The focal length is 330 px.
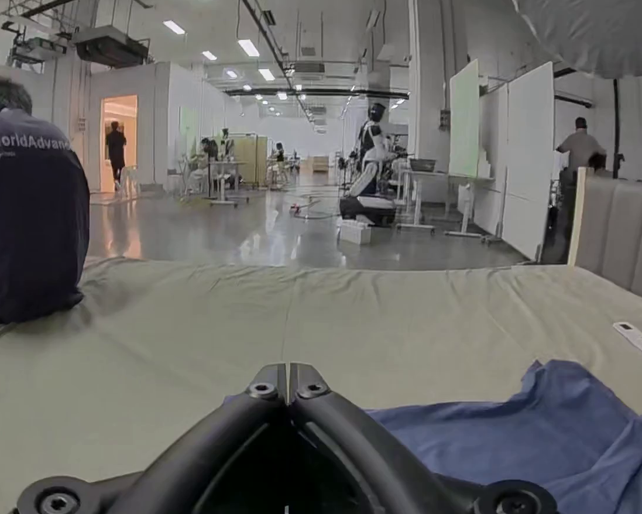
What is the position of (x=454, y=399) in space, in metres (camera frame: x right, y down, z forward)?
(0.212, 0.226, 0.476)

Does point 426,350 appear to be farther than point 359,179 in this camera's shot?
No

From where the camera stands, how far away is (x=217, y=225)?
13.416 ft

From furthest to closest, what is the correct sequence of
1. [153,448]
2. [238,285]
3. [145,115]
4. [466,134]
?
[145,115] > [466,134] > [238,285] > [153,448]

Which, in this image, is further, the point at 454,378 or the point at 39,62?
the point at 39,62

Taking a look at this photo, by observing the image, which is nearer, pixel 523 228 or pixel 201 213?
pixel 523 228

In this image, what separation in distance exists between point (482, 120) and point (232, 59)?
19.640 feet

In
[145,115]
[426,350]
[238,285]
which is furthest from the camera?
[145,115]

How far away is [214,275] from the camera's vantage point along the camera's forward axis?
965mm

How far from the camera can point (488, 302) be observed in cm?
82.4

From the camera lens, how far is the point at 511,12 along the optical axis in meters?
5.361

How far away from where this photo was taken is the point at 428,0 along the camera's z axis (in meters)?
4.913

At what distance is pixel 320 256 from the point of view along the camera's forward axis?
9.755 feet

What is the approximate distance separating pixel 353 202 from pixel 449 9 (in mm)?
4649

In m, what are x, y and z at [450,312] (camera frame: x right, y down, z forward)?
(0.320, 0.140, 0.783)

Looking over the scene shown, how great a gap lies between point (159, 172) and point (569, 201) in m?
7.472

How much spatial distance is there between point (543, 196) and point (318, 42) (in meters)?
6.787

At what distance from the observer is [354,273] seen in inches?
41.31

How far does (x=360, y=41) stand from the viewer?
22.353 feet

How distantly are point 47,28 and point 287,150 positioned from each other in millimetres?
6071

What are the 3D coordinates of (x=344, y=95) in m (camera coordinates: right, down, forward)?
(0.601, -3.617, 6.906)

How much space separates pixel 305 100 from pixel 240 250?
17.233 feet

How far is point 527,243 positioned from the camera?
9.207ft
